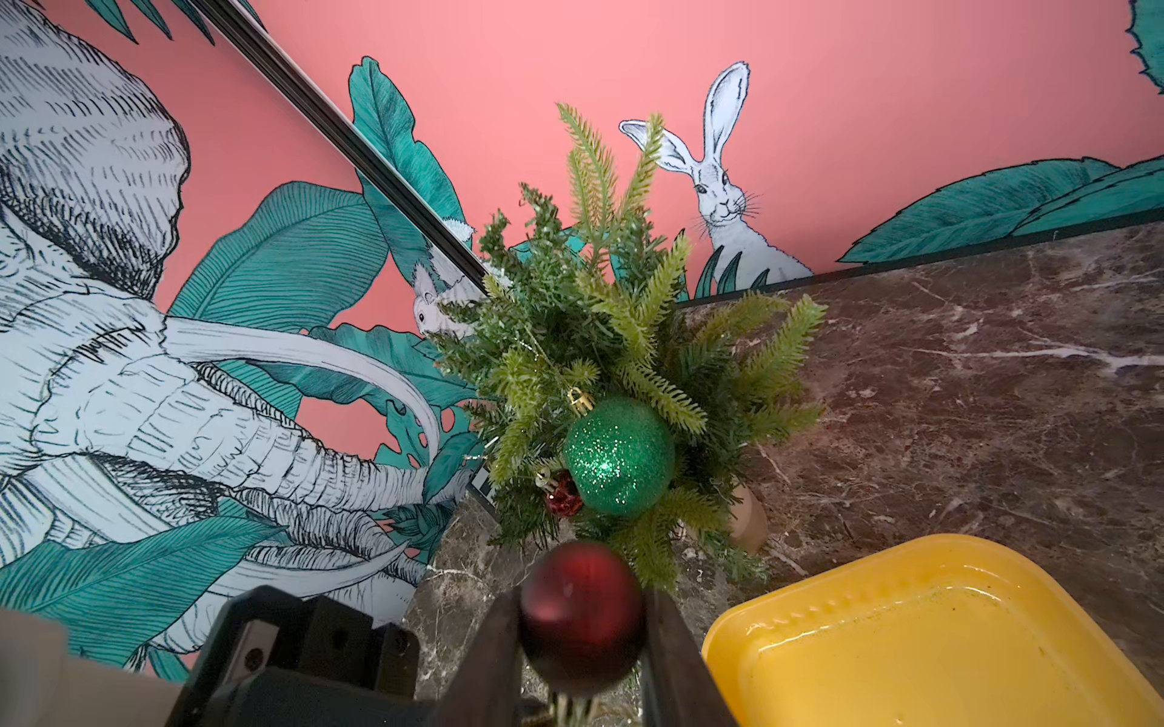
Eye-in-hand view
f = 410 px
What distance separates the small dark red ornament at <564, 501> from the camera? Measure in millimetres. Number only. 238
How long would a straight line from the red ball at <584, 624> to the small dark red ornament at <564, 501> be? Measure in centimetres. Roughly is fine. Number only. 16
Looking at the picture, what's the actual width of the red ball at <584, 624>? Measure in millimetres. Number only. 25
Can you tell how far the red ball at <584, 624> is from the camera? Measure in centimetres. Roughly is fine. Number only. 8
